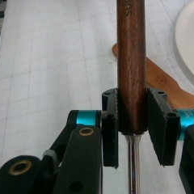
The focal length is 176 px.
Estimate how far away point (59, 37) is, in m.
0.25
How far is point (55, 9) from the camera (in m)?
0.28
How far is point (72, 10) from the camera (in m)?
0.27
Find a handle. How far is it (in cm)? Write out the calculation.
Position in the image: (131, 61)
Endpoints: (117, 67), (144, 67)
Size in pixels = 144 - 117 = 27 px
Actual size ≈ 1.6 cm
Depth = focal length · actual size / size in pixels = 176 · 1.6 / 27 = 10.4 cm
